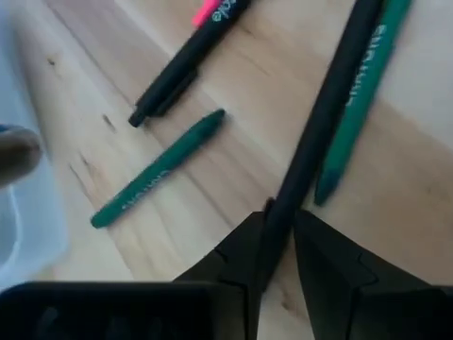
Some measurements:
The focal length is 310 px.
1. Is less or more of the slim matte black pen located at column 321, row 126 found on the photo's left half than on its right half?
Less.
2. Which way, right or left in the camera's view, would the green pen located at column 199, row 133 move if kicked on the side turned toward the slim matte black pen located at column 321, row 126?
Left.
